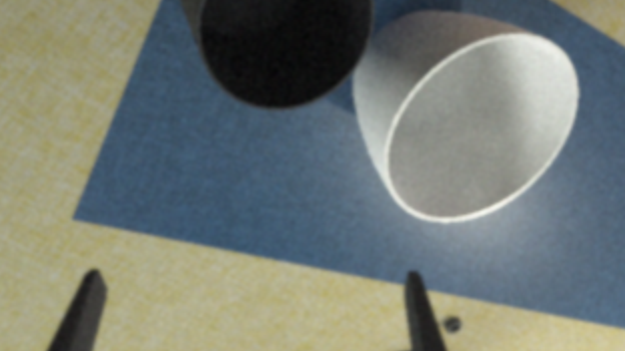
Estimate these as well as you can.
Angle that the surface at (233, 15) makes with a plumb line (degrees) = 90°
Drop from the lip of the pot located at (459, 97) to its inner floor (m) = 0.06 meters
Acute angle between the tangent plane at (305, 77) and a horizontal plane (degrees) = 90°
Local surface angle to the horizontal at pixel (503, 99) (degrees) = 77°
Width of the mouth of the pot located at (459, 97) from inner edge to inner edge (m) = 0.10 meters
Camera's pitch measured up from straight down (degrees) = 40°
